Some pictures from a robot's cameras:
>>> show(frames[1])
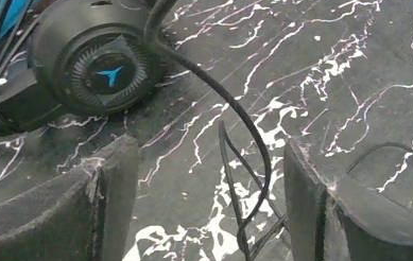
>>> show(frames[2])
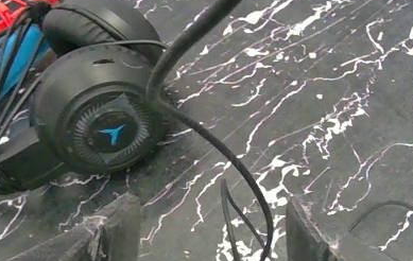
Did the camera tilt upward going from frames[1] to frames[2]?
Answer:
yes
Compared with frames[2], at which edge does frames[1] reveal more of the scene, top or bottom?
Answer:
bottom
